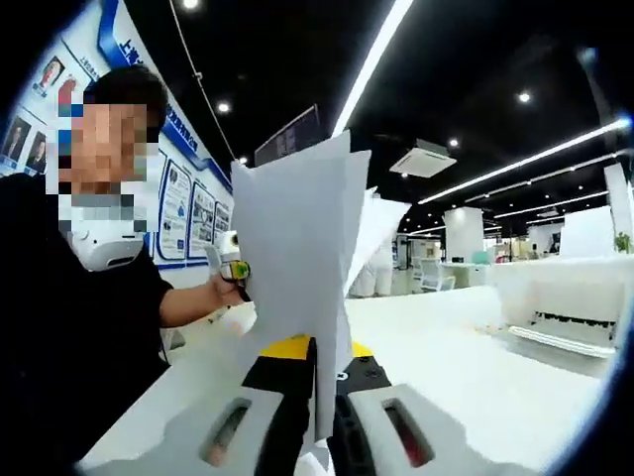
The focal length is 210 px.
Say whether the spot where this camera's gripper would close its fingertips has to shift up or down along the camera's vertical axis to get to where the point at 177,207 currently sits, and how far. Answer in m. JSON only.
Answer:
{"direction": "up", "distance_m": 0.454}

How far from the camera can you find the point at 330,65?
171.7 cm

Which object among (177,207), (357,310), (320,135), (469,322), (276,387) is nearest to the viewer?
(276,387)

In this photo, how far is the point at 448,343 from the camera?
0.980 feet

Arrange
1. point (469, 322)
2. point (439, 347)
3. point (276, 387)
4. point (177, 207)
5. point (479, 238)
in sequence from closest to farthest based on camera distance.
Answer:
1. point (276, 387)
2. point (439, 347)
3. point (469, 322)
4. point (177, 207)
5. point (479, 238)

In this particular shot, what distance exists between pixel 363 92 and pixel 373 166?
2.361m

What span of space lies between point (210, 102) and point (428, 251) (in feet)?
18.949

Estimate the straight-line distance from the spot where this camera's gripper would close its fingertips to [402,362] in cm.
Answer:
22.3

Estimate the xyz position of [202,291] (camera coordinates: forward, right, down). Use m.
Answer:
(0.427, -0.267, 0.118)

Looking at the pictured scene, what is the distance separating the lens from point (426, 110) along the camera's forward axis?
2166mm

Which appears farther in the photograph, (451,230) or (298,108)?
(451,230)

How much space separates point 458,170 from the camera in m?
3.514

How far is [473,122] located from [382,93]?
1.506m

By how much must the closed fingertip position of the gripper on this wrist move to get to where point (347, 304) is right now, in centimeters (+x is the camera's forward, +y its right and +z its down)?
(54.2, 9.2, 15.9)

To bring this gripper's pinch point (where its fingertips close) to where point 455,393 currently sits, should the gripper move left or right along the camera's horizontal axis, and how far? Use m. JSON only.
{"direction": "right", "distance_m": 0.154}

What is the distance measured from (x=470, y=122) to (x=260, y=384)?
3.583 meters

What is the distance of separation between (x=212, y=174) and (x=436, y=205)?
5.382 metres

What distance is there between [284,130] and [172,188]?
1721mm

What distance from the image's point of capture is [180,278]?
2.175 metres

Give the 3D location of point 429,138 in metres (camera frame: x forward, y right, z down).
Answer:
(2.792, 1.884, -1.708)

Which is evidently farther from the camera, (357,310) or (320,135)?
(320,135)

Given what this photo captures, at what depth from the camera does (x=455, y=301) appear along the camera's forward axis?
601 mm

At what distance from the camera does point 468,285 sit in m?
2.828

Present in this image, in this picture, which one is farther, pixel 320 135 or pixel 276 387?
pixel 320 135

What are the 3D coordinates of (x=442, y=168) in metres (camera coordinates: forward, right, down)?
(3.076, 2.258, -1.305)

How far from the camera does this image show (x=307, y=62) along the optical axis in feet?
5.512

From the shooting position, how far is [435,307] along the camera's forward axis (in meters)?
0.561
